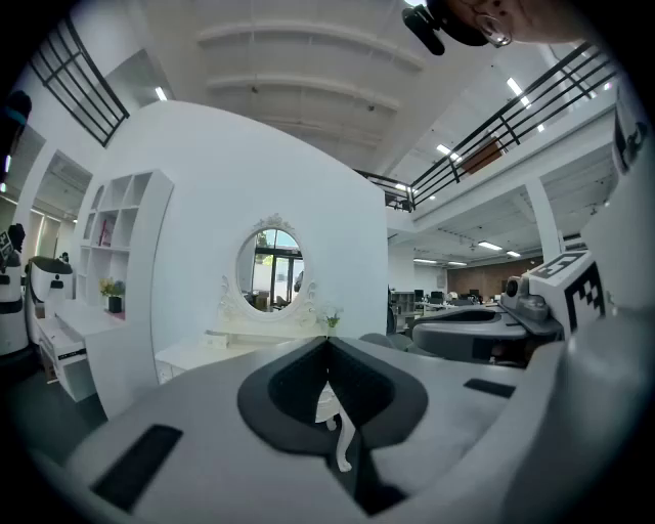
What is the true 3D distance from the surface at [405, 225] to the surface at [226, 280]? Give it in centimeters.

389cm

Which one is more in the foreground, the surface at [271, 288] or the surface at [344, 168]?

The surface at [271, 288]

What's the camera depth reading for the surface at [405, 225]? Give it in centimeters.

359cm

Seen from the camera, which is farther off, the surface at [366, 201] or the surface at [322, 142]?

The surface at [322, 142]

